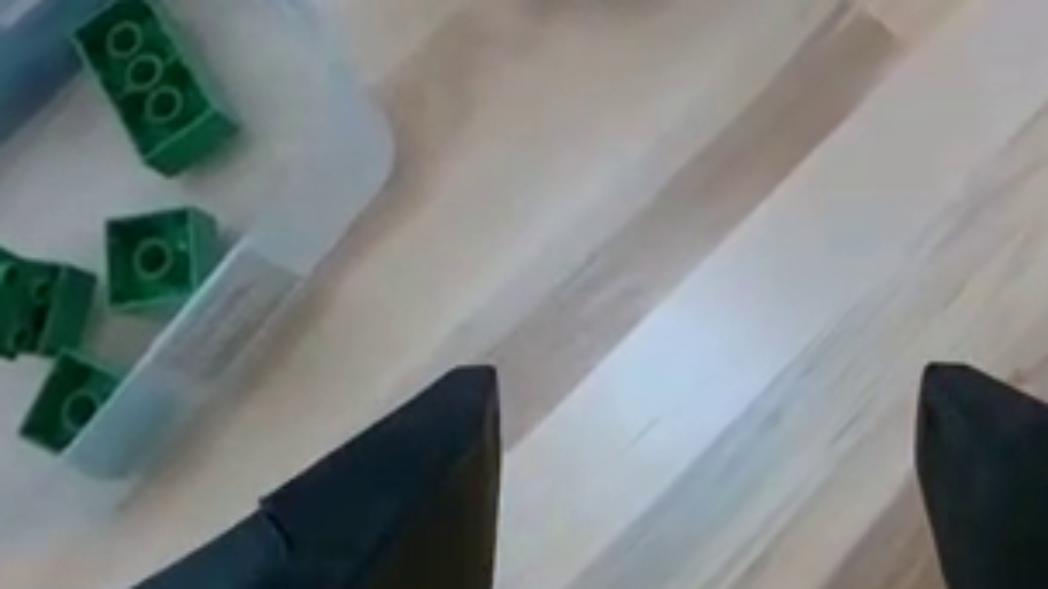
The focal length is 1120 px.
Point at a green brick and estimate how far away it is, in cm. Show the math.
Position in the image: (136, 60)
Endpoints: (116, 106), (191, 57)
Size in pixels = sqrt((191 - 116)^2 + (106 - 57)^2) = 90 px
Actual size ≈ 3.2 cm
Distance = focal length * actual size / size in pixels = 1120 * 3.2 / 90 = 39.8 cm
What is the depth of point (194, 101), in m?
0.396
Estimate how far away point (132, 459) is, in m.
0.376
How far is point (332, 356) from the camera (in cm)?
38.3
